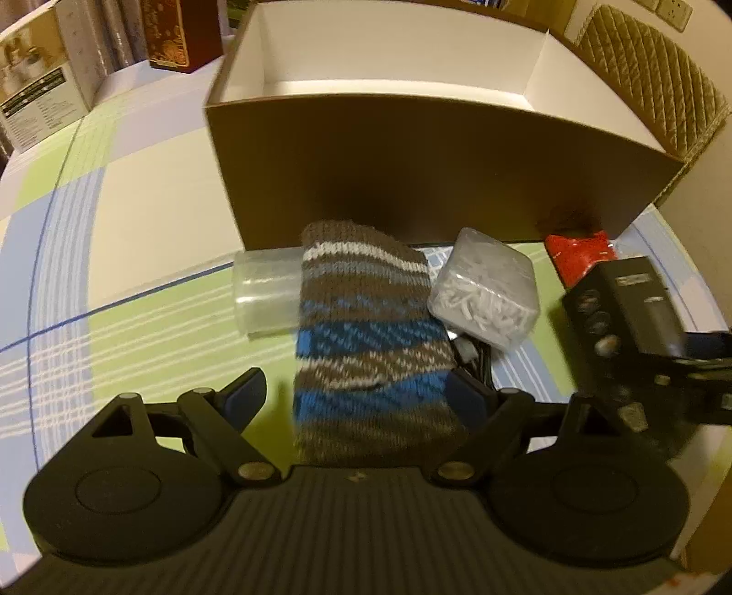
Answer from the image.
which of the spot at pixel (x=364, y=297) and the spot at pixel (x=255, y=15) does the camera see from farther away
My answer is the spot at pixel (x=255, y=15).

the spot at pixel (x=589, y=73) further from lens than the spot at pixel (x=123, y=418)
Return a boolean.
true

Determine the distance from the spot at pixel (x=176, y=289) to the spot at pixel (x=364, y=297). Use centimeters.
13.4 cm or so.

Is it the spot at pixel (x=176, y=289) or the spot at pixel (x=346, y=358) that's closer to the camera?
The spot at pixel (x=346, y=358) is closest.

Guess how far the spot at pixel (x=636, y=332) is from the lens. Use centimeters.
Roughly 14.0 cm from the viewpoint.

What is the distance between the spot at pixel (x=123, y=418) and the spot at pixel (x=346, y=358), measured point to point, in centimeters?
roughly 9.8 cm

